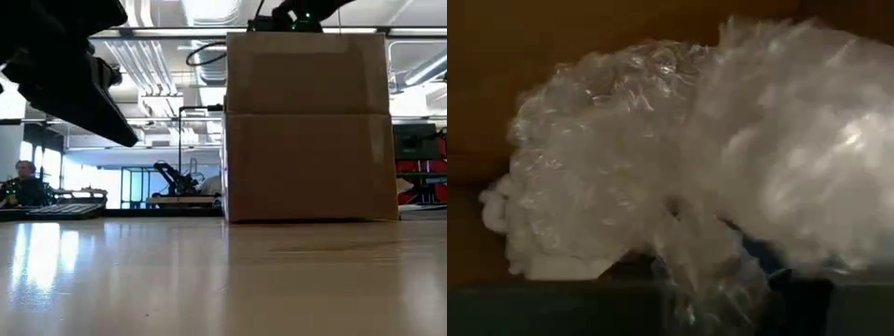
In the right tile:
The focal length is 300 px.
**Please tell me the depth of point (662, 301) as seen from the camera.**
Approx. 0.034 m

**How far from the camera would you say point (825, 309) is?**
Approx. 0.035 m

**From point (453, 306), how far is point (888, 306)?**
Approx. 0.050 m

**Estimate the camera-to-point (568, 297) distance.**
Approx. 0.034 m

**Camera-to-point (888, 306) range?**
Approx. 0.035 m

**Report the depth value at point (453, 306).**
Approx. 0.034 m

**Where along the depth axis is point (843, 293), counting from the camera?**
Approx. 0.034 m

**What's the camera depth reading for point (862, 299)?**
Approx. 0.034 m

